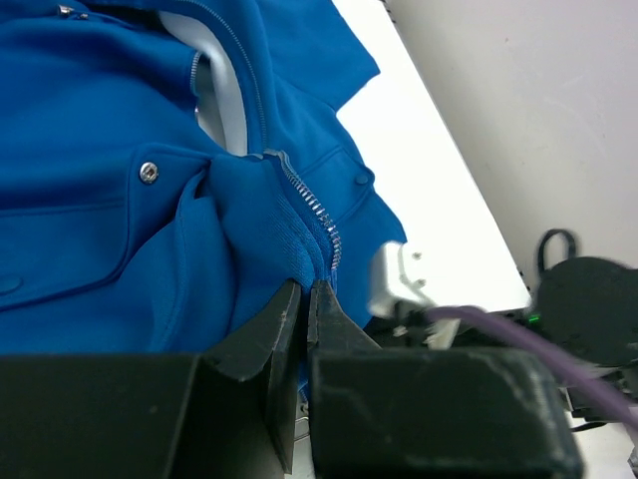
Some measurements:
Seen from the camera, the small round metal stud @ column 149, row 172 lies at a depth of 0.23 meters.
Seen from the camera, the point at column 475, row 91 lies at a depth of 0.79 meters.
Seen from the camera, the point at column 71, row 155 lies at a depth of 0.28 meters.
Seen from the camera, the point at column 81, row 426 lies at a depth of 0.03 meters.
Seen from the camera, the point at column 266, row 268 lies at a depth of 0.14 meters.
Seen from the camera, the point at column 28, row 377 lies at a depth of 0.03 meters.
